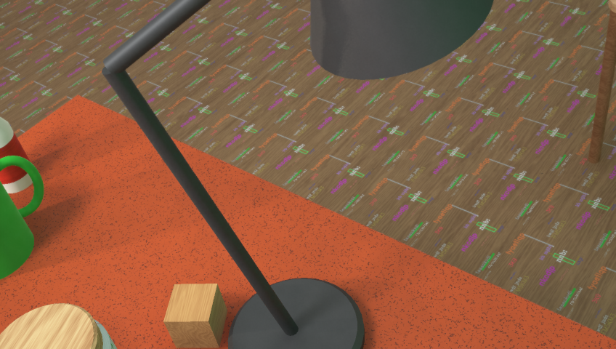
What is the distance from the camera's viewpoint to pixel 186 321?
23.86 inches

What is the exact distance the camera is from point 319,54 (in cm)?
42.2

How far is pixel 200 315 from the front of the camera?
1.995 ft

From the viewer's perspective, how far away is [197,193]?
1.580ft

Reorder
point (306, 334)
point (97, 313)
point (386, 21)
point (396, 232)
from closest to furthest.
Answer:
point (386, 21), point (306, 334), point (97, 313), point (396, 232)

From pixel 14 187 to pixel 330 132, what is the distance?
130.3 centimetres

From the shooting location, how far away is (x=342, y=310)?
61.6 cm

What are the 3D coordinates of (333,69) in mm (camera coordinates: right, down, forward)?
(14, -60, 414)

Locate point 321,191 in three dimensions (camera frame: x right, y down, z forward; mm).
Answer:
(35, 45, 1886)

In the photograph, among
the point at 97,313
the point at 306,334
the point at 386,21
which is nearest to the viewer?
the point at 386,21

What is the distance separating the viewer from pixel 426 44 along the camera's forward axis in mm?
385

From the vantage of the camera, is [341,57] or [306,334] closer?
[341,57]

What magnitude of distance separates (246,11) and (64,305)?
221.9cm

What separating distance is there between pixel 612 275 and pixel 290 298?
3.781ft

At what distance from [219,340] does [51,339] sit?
17.1cm

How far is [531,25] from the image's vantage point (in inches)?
89.97

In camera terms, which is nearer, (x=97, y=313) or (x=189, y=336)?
(x=189, y=336)

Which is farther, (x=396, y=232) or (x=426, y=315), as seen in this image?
(x=396, y=232)

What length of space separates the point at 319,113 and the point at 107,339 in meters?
1.656

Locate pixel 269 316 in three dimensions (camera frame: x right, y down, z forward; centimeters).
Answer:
(-3.3, 12.2, 62.3)

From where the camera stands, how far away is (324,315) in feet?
2.018

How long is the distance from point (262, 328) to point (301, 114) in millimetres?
1551

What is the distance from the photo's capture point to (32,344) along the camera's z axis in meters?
0.491
